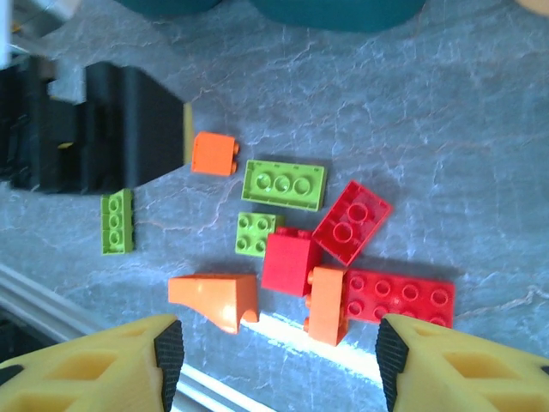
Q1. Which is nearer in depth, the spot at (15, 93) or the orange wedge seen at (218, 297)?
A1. the spot at (15, 93)

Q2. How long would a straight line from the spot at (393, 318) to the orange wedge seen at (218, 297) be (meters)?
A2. ~0.181 m

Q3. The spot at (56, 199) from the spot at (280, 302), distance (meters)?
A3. ~0.301 m

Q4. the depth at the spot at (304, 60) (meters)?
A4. ~0.265 m

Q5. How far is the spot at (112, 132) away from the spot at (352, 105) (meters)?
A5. ~0.163 m

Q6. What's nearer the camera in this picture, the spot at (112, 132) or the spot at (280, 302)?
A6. the spot at (112, 132)

